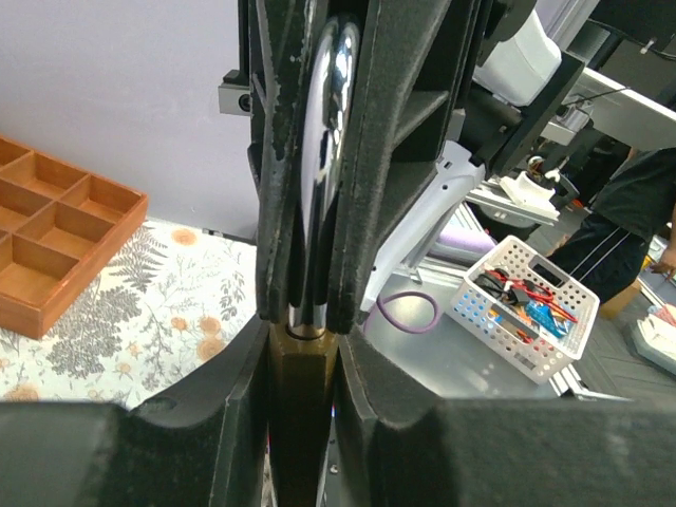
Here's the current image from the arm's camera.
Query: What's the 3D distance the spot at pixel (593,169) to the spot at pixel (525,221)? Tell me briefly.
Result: I get 367.6 centimeters.
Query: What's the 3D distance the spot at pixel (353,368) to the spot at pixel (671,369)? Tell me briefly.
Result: I get 345.6 centimeters.
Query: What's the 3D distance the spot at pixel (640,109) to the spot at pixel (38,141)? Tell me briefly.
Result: I get 102.5 centimeters.
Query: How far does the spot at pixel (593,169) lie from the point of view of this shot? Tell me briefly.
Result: The depth is 449.3 centimeters.
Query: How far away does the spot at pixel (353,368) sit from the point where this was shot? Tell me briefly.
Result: Roughly 9.3 centimeters.
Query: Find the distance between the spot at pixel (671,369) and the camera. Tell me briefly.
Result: It's 283.0 centimeters away.
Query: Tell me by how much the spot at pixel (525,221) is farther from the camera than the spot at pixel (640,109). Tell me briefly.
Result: Close to 55.3 centimeters.
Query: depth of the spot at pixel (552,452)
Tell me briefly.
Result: About 3.3 centimeters from the camera.
